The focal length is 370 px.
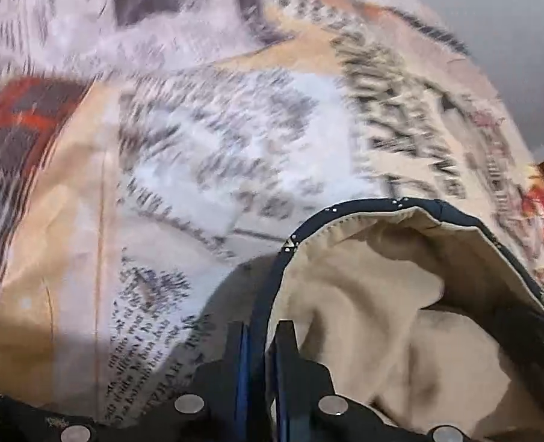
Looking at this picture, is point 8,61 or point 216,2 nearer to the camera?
point 8,61

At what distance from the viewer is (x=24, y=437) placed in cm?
10.0

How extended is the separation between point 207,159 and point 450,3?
1.45 metres

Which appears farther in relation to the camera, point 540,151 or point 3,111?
point 540,151

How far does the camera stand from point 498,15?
1128 millimetres

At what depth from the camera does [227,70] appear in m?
0.24

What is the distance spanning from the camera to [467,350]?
0.13m

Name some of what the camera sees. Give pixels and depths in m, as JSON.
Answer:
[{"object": "garment", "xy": [389, 310], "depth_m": 0.130}]

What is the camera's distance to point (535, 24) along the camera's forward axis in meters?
1.12

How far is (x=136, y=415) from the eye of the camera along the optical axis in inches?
5.77

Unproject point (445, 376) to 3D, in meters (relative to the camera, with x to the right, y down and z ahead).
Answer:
(0.070, 0.061, 0.127)

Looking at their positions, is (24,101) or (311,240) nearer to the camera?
(311,240)

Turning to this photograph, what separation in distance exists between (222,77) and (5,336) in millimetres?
188

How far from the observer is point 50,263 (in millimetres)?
141

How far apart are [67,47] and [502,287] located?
0.28 m

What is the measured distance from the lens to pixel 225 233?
17.0 centimetres

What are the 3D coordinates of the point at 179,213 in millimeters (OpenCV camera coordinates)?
(-42, -4, 164)

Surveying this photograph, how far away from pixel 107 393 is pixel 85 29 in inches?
9.06
